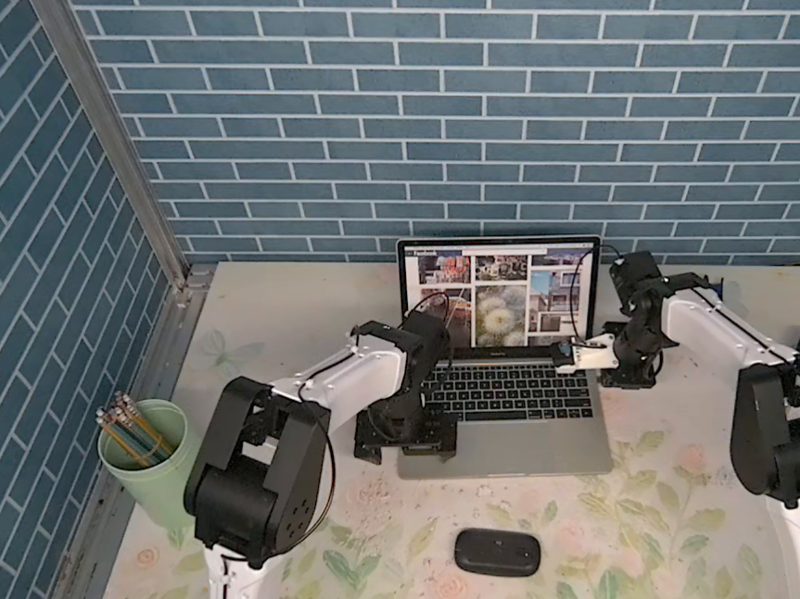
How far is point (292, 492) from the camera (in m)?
0.542
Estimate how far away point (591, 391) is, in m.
1.058
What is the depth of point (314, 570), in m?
0.885
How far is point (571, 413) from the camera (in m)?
1.030
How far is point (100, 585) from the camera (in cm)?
87.7
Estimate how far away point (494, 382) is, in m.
1.061
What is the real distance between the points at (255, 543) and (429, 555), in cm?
38.8
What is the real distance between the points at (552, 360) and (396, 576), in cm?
36.0
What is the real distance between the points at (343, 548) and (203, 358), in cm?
41.5
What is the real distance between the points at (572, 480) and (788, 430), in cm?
38.5
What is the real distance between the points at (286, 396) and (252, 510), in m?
0.096
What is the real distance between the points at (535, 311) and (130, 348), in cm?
66.4
